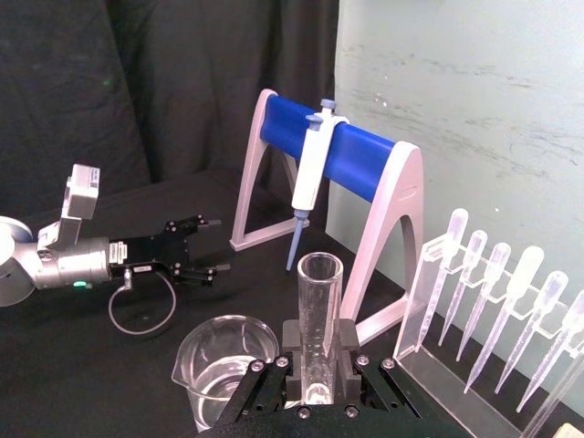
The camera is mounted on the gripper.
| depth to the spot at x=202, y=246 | 66.5 cm. |
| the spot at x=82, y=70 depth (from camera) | 67.7 cm. |
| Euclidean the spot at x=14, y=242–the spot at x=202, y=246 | 30.1 cm. |
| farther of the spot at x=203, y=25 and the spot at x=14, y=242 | The spot at x=203, y=25. |
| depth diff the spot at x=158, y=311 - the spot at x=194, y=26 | -22.6 cm. |
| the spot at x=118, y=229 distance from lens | 71.3 cm. |
